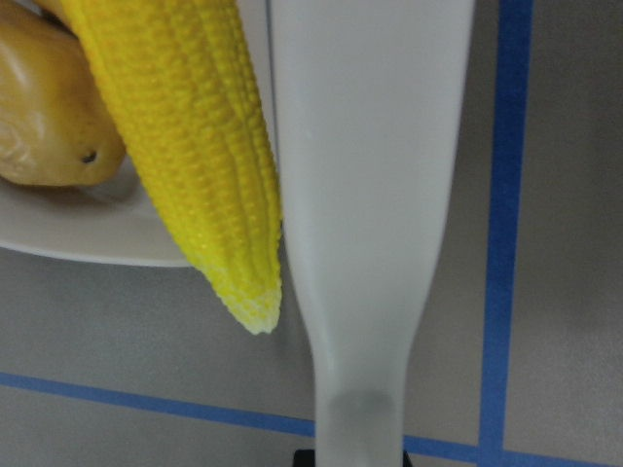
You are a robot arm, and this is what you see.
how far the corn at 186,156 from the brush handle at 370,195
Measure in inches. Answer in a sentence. Going straight from the corn at 186,156 to the brush handle at 370,195 covers 2.1in.
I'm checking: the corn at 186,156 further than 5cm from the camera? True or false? True.
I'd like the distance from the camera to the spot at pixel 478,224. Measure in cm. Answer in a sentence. From the lens, the spot at pixel 478,224 is about 17.1cm away.
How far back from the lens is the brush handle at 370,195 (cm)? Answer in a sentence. The brush handle at 370,195 lies at roughly 9.6cm from the camera.
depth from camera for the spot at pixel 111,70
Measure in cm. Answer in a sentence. The distance from the camera to the spot at pixel 111,70 is 11.8cm.
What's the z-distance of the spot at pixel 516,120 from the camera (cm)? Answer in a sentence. The camera sees the spot at pixel 516,120 at a depth of 15.5cm.
